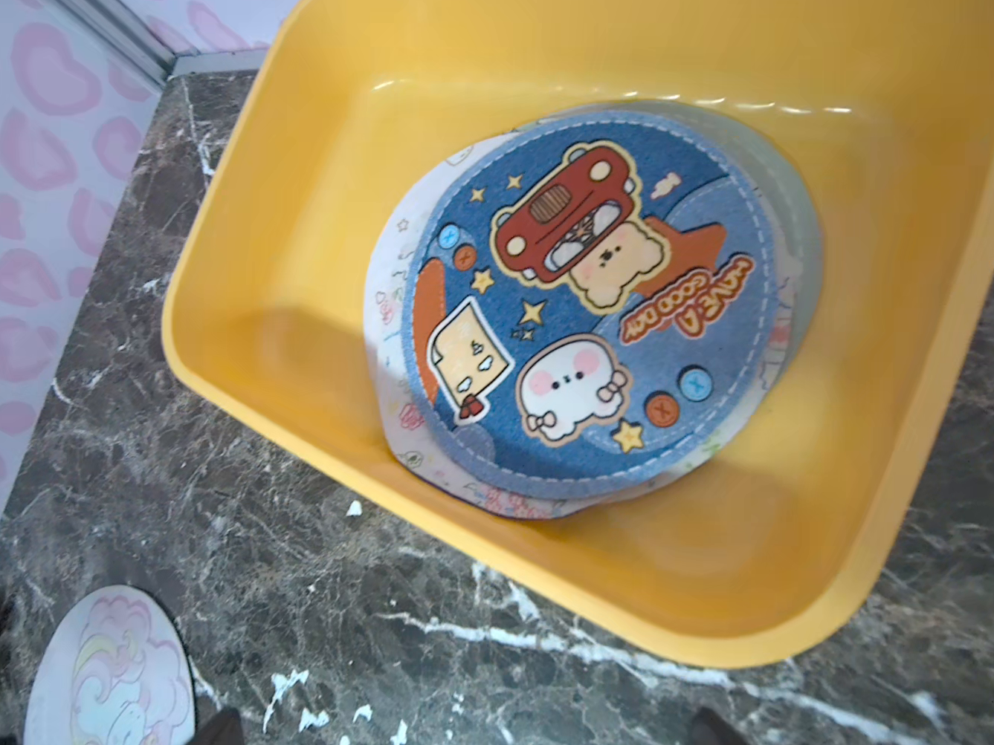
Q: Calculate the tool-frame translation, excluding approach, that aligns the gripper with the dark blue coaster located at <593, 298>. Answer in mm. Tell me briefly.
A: Go 57 mm to the right and 22 mm up.
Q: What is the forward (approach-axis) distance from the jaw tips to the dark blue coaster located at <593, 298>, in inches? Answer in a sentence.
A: In the gripper's forward direction, the gap from the tips to the dark blue coaster located at <593, 298> measures 7 in.
